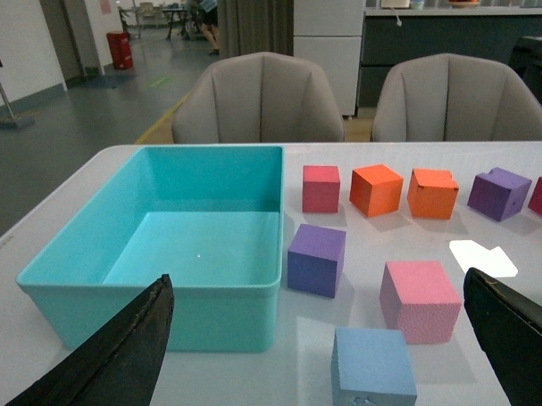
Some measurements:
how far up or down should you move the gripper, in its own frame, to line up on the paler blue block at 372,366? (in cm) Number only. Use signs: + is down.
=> 19
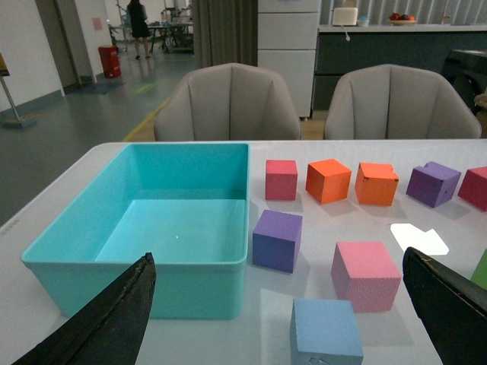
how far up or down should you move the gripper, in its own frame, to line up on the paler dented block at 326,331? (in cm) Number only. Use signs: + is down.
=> 19
